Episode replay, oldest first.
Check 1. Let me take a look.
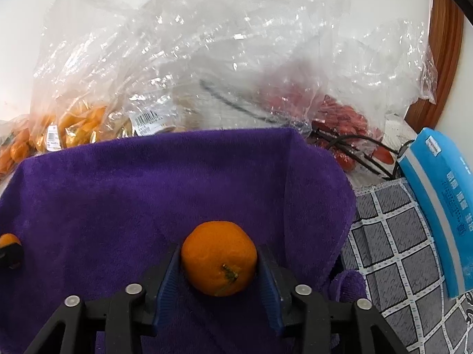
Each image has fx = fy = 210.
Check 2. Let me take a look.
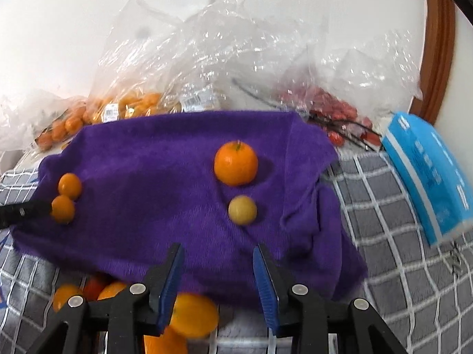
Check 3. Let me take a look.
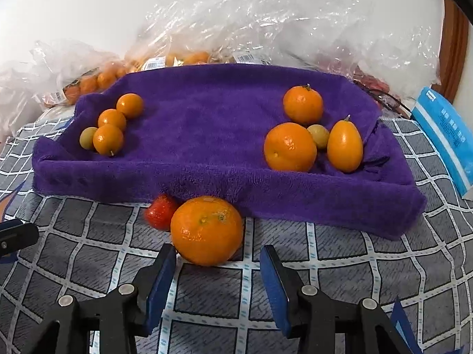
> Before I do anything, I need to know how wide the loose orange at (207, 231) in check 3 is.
4 centimetres
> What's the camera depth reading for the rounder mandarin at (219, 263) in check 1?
9 centimetres
